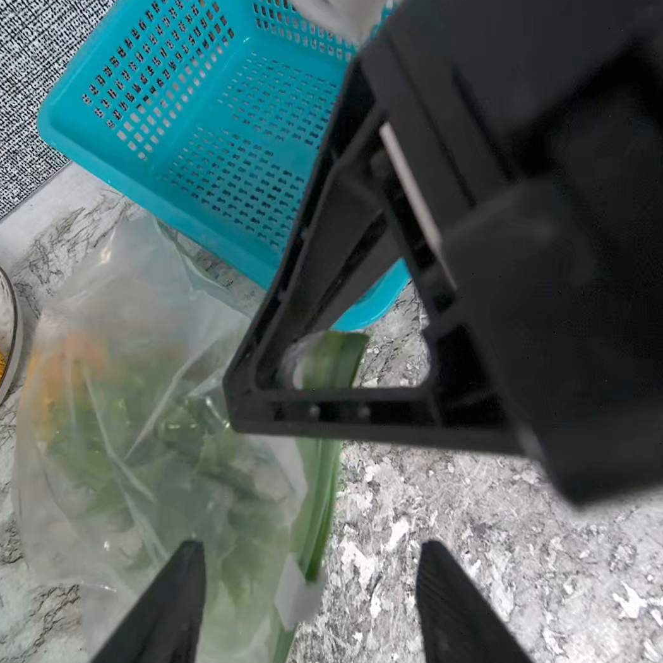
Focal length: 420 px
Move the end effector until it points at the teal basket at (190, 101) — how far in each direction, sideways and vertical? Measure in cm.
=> For a straight-on approach to the teal basket at (190, 101), shift the end effector 11.4 centimetres left and 7.9 centimetres up.
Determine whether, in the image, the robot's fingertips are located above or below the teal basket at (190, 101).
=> In the image, the robot's fingertips are below the teal basket at (190, 101).
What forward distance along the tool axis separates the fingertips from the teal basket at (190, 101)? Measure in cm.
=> The along-axis distance from the fingertips to the teal basket at (190, 101) works out to 42.1 centimetres.
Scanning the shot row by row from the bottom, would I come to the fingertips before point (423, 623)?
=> No.
